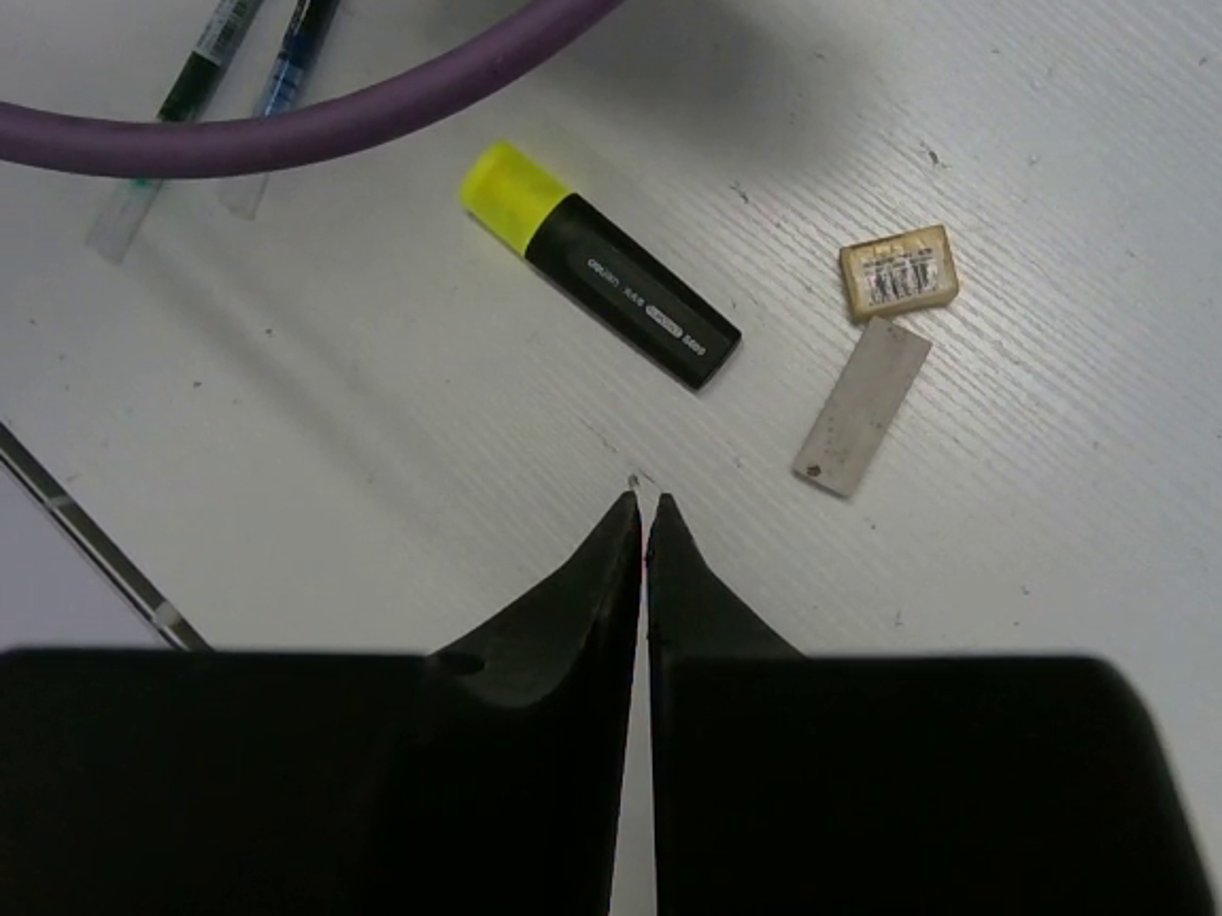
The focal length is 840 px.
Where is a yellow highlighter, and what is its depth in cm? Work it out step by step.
Location: (525, 207)
Edges: (474, 164), (721, 363)
Apparent size = √((721 - 474)² + (363 - 164)²) = 317 px
True size ≈ 10.5 cm
Distance = focal length · true size / apparent size = 840 · 10.5 / 317 = 27.8 cm
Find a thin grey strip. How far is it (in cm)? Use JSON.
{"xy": [134, 587], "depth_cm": 30.8}
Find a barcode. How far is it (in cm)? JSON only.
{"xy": [228, 24], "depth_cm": 30.4}
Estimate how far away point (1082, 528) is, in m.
0.254
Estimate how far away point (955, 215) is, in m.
0.263
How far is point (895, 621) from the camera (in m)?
0.262
